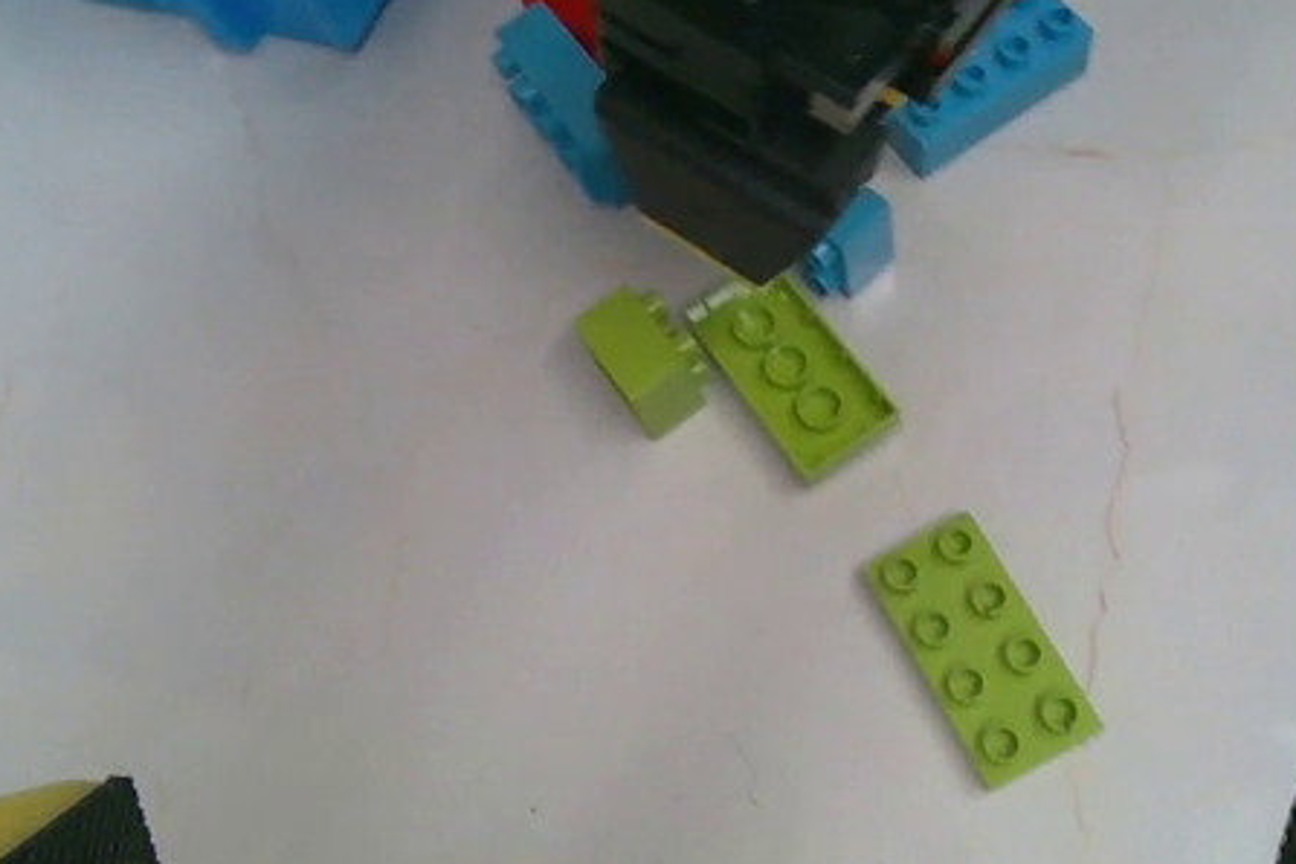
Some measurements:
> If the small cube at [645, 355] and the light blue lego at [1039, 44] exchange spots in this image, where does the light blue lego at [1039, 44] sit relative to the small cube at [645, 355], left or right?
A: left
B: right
A
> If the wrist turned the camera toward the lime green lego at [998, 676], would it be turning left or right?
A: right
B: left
A
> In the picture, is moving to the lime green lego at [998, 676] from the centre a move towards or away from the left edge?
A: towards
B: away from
B
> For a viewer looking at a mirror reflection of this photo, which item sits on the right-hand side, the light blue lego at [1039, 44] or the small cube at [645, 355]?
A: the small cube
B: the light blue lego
A
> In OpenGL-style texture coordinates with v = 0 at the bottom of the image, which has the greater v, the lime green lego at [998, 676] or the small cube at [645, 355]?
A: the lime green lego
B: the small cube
B
